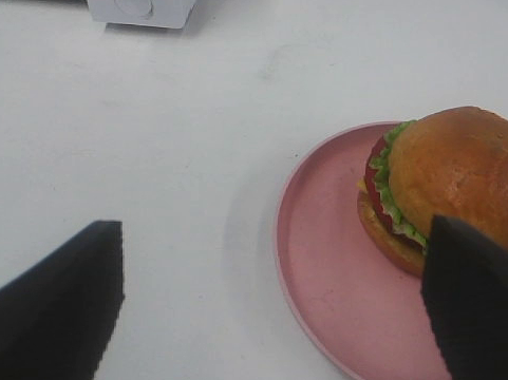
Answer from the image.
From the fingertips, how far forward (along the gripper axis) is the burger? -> 17 centimetres
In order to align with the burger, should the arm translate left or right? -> Right
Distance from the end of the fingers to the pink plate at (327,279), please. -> 26 centimetres
